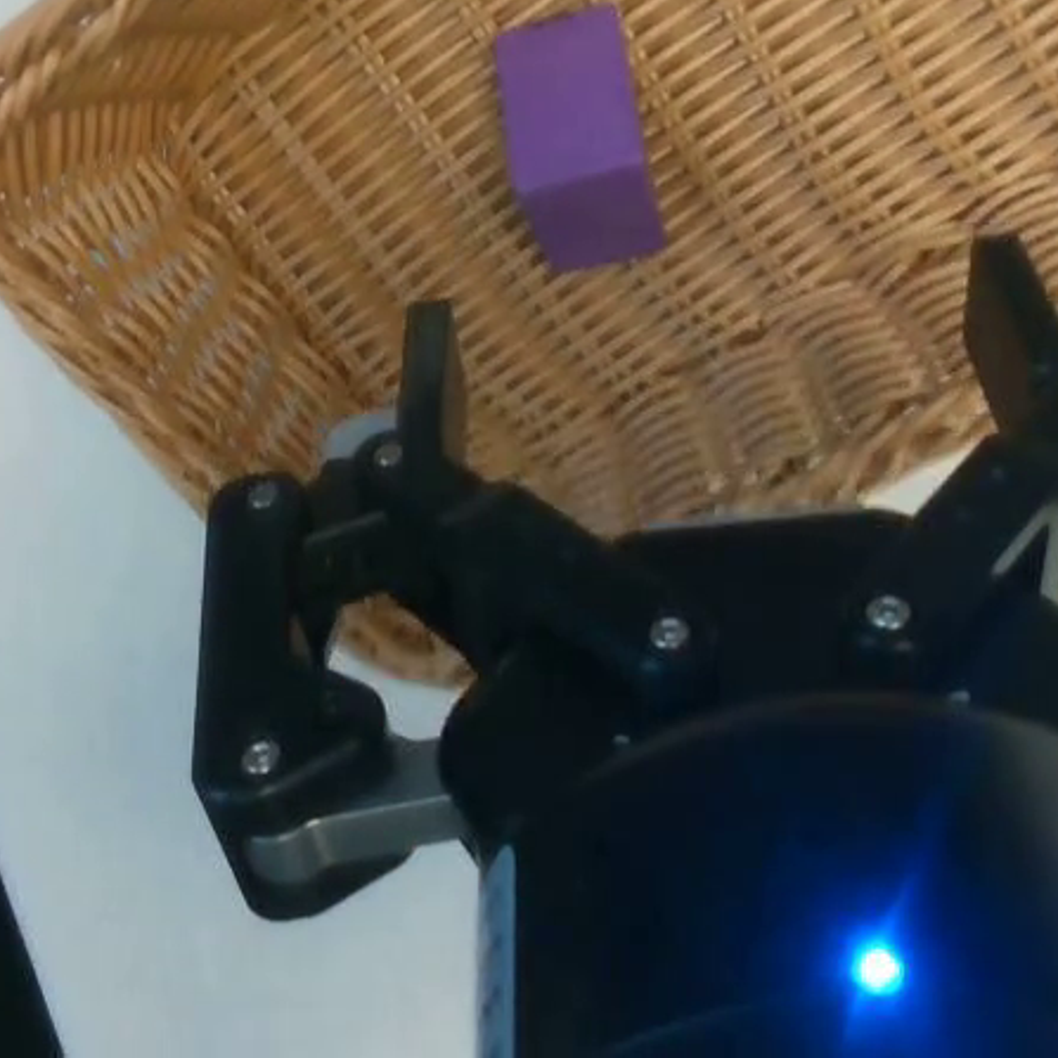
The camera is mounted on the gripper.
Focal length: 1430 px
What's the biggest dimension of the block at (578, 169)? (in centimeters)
5.9 centimeters
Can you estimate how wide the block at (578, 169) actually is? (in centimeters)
3.0 centimeters
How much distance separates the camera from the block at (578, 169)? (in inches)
12.6 inches
